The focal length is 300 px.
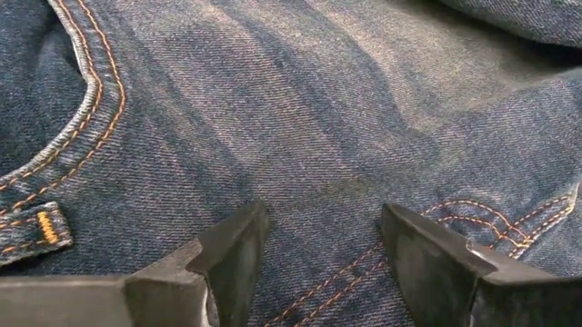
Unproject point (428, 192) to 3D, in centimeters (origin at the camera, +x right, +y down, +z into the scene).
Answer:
(5.6, 1.1, 12.0)

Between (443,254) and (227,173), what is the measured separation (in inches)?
2.87

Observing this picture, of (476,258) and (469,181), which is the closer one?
(476,258)

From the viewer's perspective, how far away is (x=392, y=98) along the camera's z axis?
133 mm

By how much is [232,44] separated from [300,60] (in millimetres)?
30

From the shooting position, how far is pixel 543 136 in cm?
14.0

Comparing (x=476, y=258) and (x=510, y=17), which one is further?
(x=510, y=17)

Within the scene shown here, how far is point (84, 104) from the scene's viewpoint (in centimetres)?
10.2

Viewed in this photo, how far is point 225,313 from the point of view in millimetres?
68

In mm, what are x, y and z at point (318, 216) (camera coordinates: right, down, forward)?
(9, 19, 111)

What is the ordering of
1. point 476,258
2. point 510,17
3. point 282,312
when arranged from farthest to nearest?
point 510,17 → point 282,312 → point 476,258

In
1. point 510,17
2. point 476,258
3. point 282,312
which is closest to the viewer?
point 476,258

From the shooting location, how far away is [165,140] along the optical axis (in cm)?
10.8

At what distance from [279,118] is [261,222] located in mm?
44

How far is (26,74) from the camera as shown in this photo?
0.105 m

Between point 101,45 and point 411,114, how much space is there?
13.2cm

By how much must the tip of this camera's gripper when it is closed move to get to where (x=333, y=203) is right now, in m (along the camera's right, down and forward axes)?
(0.005, -0.005, 0.004)

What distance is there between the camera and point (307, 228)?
10.9cm

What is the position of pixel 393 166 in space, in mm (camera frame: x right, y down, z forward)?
(41, 0, 121)

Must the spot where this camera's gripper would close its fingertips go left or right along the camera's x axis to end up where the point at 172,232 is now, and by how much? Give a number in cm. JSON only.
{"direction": "left", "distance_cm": 5.1}

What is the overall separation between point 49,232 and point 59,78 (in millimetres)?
56

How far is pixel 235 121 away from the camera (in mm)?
117

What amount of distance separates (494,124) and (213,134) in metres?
0.129

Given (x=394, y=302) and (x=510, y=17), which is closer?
(x=394, y=302)

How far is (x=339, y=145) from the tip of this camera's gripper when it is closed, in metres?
0.030

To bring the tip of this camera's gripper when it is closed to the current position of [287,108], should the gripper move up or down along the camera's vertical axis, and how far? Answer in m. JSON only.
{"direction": "up", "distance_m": 0.043}

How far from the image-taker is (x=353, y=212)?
0.372ft
